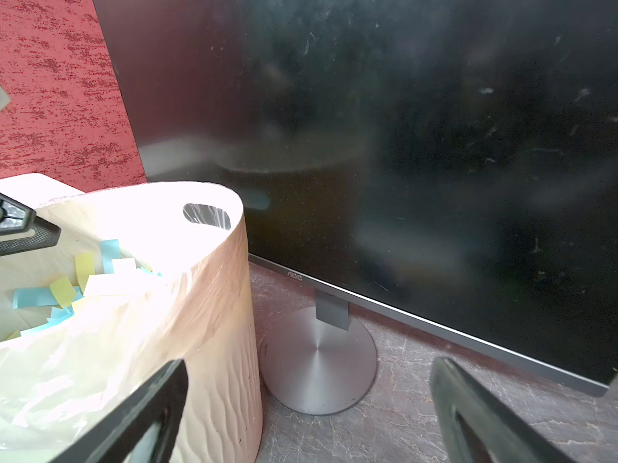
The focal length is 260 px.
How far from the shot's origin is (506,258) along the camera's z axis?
217 mm

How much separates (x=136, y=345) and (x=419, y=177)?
23.2 centimetres

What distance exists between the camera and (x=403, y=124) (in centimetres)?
21.4

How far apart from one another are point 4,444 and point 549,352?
0.380m

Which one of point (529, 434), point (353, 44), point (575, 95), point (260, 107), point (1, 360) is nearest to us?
point (529, 434)

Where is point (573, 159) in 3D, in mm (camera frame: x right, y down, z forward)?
(174, -44, 173)

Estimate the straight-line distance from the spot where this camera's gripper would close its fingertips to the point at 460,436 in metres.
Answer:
0.050

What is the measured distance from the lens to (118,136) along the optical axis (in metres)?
0.671

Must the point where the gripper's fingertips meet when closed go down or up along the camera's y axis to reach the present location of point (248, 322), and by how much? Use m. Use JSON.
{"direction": "down", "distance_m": 0.038}

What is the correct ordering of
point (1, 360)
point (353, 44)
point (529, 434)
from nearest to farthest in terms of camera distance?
1. point (529, 434)
2. point (1, 360)
3. point (353, 44)

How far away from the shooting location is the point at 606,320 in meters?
0.201

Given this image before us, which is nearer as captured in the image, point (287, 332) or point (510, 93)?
point (510, 93)

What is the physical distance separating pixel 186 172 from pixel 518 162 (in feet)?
1.272

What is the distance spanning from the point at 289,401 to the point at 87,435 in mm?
372

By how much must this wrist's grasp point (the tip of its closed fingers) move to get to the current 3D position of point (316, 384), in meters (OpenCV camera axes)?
(0.013, 0.169, 0.305)

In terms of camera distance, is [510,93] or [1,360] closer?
[1,360]

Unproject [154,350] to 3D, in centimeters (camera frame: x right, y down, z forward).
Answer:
(-9.3, 6.6, 15.5)

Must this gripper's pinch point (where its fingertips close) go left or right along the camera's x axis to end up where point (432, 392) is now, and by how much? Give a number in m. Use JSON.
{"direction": "right", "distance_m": 0.047}

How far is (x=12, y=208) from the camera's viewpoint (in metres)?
0.170

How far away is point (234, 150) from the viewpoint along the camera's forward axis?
0.318 meters

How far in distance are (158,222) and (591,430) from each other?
622 millimetres

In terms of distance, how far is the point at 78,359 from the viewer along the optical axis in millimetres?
131

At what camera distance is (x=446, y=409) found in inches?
3.45

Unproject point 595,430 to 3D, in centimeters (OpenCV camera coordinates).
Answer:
(36.6, 23.7, 34.2)

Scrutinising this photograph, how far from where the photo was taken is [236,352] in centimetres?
24.1

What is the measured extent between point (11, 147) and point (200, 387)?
26.22 inches

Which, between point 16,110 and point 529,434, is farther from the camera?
point 16,110
